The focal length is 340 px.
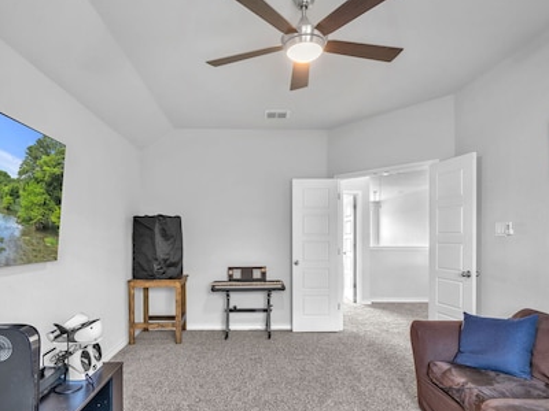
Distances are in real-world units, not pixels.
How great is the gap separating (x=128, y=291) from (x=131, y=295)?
0.25 ft

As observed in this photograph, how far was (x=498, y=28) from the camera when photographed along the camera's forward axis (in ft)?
8.97

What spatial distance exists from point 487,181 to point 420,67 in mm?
1197

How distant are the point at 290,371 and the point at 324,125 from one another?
3.15 meters

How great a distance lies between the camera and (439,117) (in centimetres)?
393

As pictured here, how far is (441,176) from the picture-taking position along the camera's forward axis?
3.66 m

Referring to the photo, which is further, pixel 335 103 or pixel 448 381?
pixel 335 103

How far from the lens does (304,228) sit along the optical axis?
4.53 meters

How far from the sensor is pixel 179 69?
3104 mm

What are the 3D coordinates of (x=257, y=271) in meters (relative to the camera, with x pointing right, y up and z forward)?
(-0.25, -0.93, 4.59)

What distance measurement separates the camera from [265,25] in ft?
8.25

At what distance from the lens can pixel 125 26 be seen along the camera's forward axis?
2.45m

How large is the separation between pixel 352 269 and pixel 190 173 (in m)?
3.65

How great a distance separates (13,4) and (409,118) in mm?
3728

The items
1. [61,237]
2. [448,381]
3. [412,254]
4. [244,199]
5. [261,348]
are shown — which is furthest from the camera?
[412,254]

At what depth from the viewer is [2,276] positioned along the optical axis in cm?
185

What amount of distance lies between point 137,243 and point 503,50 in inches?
157

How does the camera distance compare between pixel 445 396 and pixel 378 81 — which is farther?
pixel 378 81

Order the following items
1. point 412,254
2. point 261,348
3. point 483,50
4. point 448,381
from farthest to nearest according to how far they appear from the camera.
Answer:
point 412,254, point 261,348, point 483,50, point 448,381

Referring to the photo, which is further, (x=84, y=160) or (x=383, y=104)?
(x=383, y=104)

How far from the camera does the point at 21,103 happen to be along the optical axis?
2.18 metres

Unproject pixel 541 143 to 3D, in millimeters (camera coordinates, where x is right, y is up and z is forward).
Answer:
(2008, 448, 2806)

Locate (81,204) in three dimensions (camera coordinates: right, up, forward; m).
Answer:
(-1.70, -0.01, 2.92)
